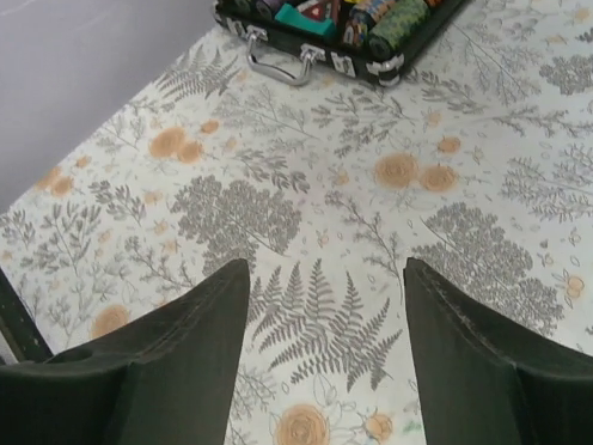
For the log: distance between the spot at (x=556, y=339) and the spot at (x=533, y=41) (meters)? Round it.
0.31 m

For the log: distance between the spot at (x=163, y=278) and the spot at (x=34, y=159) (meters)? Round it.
0.31 m

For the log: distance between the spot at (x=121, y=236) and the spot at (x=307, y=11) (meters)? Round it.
0.34 m

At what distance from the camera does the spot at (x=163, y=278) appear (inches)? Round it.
18 in

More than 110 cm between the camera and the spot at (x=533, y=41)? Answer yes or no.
no

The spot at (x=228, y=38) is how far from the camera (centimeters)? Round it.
63 cm

